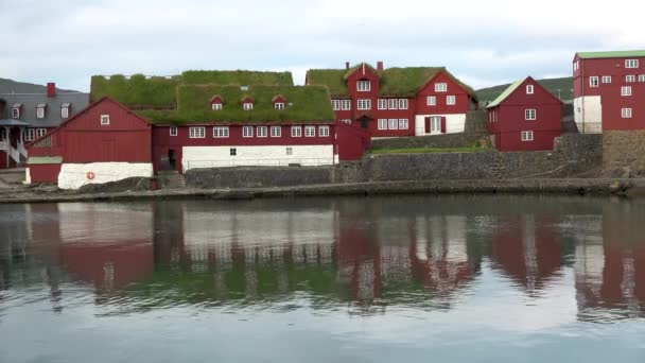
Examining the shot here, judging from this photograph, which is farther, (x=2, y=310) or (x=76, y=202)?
(x=76, y=202)

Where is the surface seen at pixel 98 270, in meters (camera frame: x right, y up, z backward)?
(-7.45, -2.94, -24.50)

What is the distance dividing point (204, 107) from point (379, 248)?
99.2 feet

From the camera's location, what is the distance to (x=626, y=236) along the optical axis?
101ft

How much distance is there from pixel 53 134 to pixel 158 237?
23.4 meters

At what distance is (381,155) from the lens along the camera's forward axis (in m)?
52.8

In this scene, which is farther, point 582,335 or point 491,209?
point 491,209

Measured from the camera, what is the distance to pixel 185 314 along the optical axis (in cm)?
1853

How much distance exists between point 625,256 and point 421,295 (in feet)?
32.2

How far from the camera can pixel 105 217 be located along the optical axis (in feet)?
130

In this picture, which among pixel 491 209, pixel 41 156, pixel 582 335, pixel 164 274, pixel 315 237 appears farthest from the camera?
pixel 41 156

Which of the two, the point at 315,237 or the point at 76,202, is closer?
the point at 315,237

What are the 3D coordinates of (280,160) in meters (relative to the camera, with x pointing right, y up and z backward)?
(-3.09, 1.53, -54.50)

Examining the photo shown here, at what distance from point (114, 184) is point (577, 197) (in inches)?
1232

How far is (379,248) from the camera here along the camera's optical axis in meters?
28.1

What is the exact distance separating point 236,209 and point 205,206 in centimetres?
287

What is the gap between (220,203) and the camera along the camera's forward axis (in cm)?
4703

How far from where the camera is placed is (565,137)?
178ft

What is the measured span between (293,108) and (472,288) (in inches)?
1424

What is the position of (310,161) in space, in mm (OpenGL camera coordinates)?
(-903, 1453, -54656)

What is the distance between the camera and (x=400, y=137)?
2350 inches

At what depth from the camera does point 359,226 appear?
34.8 m

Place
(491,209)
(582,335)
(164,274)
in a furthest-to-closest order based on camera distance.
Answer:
(491,209), (164,274), (582,335)
